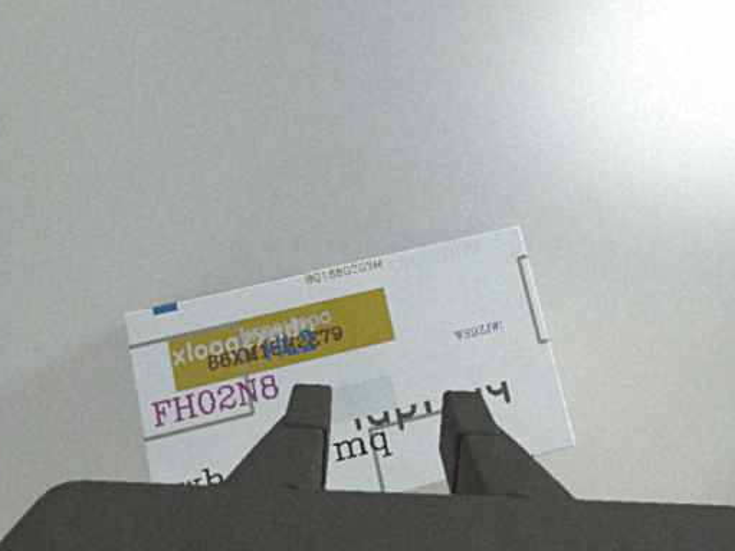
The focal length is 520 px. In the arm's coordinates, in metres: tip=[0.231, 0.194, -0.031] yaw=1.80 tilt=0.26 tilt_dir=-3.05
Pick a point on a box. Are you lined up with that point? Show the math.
Box: pixel (358, 348)
Where the gripper would land: (368, 372)
Error right in the picture ≈ -0.004 m
Error up in the picture ≈ 0.008 m
Picture right, in the arm's axes = (cos(yaw), sin(yaw)) = (cos(1.80), sin(1.80)) = (-0.227, 0.974)
Picture up, in the arm's axes = (-sin(yaw), cos(yaw)) = (-0.974, -0.227)
Move = error right × picture right + error up × picture up = -0.004 × (-0.227, 0.974) + 0.008 × (-0.974, -0.227) = (-0.007, -0.006) m
Target = tip + move = (0.231, 0.194) + (-0.007, -0.006) = (0.224, 0.188) m
Distance to move = √((-0.007)² + (-0.006)²) = 0.009 m
Lined up (within 0.02 m)? 0.009 < 0.02, so yes
